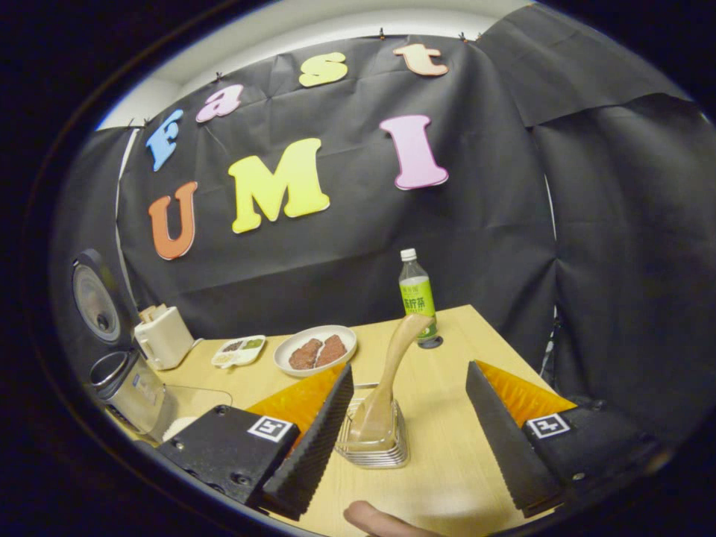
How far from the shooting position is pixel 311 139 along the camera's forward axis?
0.675 metres

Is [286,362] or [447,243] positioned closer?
[286,362]

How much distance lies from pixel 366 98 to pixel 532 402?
3.042 feet

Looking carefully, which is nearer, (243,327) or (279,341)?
(279,341)

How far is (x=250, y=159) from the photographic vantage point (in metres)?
0.697

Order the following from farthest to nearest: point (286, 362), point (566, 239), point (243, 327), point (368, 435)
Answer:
point (243, 327), point (566, 239), point (286, 362), point (368, 435)

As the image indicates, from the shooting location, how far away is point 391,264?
70.8cm

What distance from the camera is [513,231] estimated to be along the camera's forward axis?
639mm

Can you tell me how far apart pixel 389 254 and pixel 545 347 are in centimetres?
79.8

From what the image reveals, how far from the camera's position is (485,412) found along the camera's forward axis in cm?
8.6

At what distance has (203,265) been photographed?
29.19 inches

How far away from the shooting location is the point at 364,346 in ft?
1.671

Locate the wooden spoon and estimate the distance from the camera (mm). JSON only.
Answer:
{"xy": [388, 380], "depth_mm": 207}

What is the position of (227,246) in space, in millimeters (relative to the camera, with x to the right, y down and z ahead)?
(-451, -86, 734)

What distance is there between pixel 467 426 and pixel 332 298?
0.576m

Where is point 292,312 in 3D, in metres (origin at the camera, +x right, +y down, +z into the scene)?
(-0.216, 0.160, 0.752)

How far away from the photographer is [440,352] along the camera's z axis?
1.341 feet

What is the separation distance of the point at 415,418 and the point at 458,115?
3.008 feet
